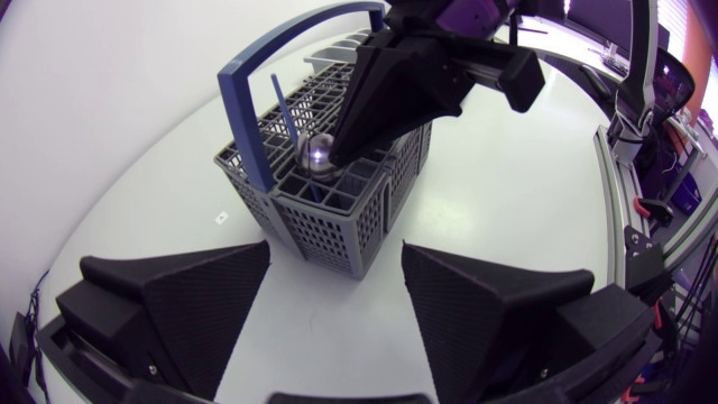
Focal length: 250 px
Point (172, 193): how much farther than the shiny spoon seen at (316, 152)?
196 mm farther.

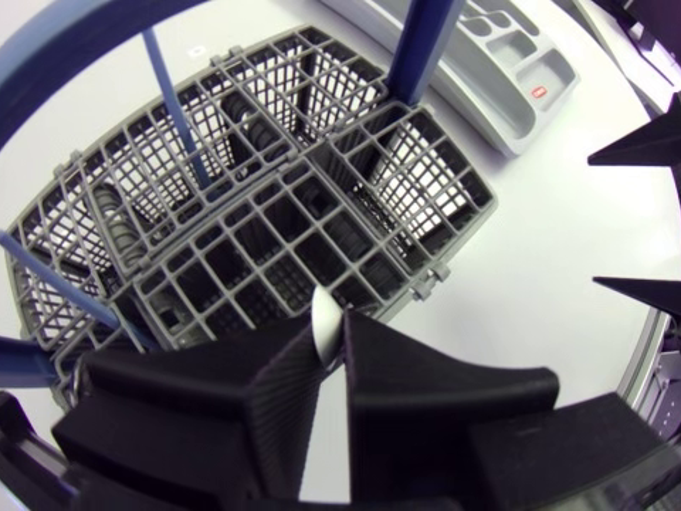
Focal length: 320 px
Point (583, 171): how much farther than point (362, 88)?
182 mm farther.

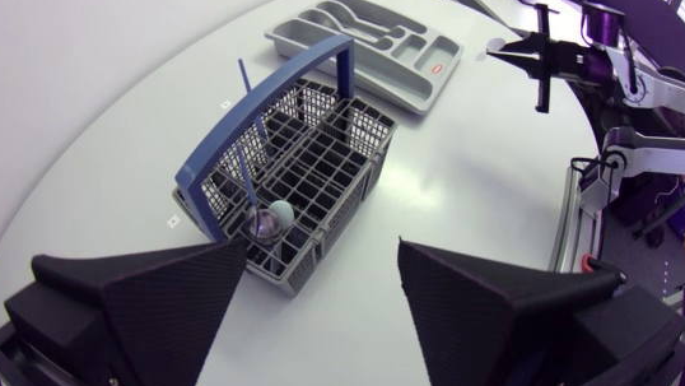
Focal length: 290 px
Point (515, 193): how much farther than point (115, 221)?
68 mm farther.

